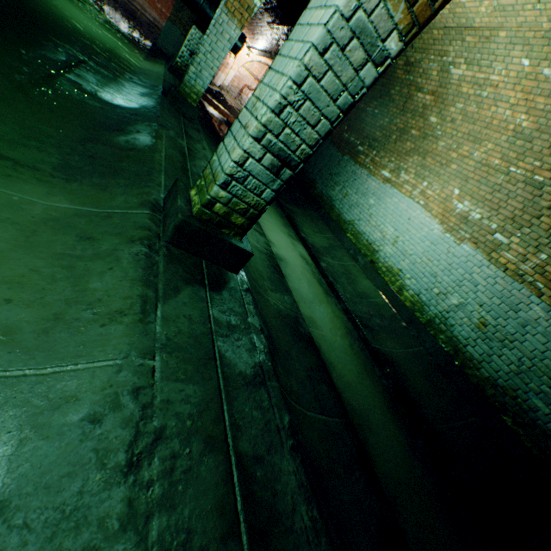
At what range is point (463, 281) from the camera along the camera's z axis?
509 cm

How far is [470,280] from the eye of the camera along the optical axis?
16.4ft

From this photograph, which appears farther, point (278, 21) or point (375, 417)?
point (278, 21)

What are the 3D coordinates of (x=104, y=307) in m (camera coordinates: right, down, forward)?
(-0.81, 0.15, 1.30)

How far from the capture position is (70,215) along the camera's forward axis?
1775mm

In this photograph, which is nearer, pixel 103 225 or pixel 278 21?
pixel 103 225

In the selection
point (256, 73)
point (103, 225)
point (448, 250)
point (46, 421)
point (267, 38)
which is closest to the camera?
point (46, 421)

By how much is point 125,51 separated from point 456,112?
942 cm

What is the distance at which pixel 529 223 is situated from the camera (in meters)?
4.59

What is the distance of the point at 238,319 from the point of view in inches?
71.1

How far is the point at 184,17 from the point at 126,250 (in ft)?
49.5

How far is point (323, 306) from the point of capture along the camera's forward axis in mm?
4484

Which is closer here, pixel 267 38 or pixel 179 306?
pixel 179 306

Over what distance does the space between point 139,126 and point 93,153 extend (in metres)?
1.27

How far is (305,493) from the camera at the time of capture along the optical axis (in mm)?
1215

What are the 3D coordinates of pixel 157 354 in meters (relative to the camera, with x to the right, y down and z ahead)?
(-0.52, 0.35, 1.22)

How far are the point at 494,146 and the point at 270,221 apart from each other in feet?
14.7

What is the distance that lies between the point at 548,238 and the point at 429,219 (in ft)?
6.62

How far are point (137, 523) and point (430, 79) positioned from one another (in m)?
8.40

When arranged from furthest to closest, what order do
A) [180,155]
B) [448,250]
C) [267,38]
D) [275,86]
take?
1. [267,38]
2. [448,250]
3. [180,155]
4. [275,86]

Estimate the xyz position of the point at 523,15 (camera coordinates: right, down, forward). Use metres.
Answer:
(3.45, -3.62, 3.84)

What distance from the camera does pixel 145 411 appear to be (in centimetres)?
101

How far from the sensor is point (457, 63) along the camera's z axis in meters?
5.43
